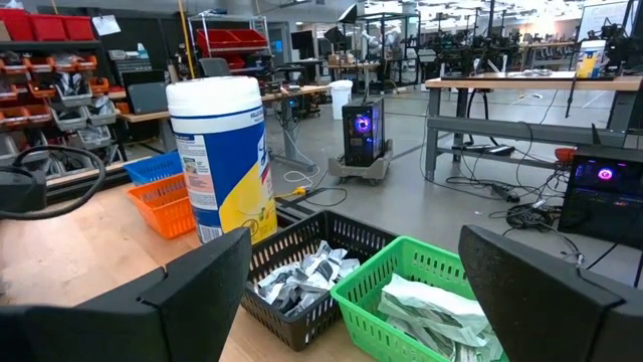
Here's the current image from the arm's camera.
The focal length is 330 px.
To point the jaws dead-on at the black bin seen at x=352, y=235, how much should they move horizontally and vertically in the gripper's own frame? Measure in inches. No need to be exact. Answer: right: 1 and down: 5
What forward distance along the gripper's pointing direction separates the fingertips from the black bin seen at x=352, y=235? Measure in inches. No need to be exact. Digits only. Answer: 9
